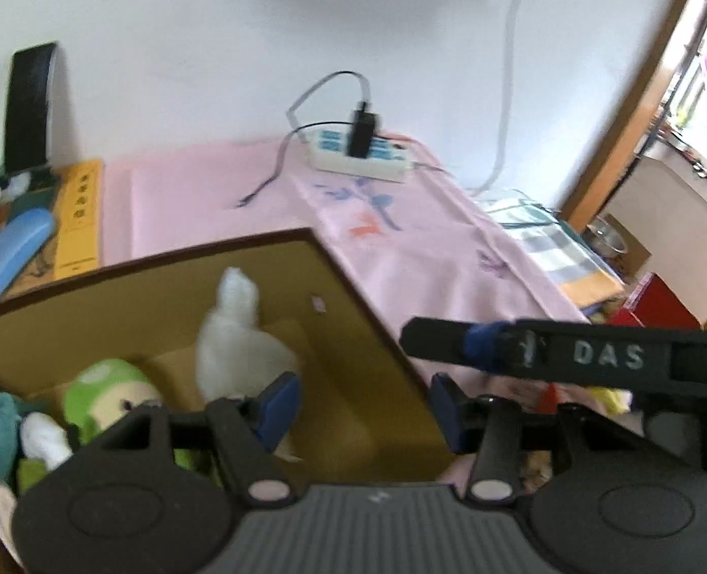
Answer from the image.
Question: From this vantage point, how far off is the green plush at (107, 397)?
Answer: 19.7 centimetres.

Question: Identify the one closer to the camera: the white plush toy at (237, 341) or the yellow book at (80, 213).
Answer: The white plush toy.

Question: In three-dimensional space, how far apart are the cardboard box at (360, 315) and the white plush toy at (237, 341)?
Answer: 9.0 centimetres.

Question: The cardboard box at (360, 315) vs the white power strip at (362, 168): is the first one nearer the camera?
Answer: Yes.

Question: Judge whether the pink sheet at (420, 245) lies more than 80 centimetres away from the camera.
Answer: No.

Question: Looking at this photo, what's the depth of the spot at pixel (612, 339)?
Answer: 8.7 centimetres.

